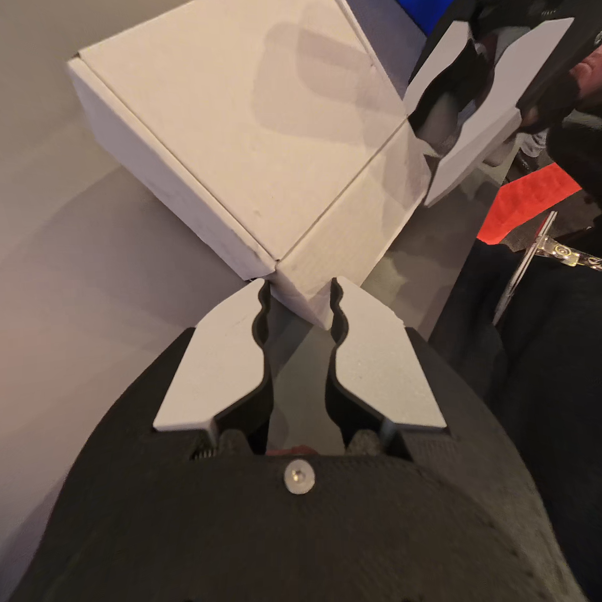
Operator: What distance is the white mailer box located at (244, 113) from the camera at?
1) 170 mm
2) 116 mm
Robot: 2
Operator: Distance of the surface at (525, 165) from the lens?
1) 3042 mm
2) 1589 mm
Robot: 2
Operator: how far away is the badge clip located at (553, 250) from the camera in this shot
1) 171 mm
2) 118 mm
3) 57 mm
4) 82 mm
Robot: 1
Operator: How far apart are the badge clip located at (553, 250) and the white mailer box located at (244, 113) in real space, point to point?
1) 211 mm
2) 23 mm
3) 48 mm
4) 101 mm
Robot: 1
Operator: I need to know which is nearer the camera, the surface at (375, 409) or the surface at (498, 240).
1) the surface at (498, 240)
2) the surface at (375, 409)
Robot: 2
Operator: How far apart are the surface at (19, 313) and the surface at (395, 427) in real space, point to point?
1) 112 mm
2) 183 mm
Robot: 2
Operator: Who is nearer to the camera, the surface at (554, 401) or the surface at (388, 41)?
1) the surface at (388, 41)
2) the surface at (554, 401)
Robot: 2
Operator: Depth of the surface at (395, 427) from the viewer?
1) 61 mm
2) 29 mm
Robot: 1
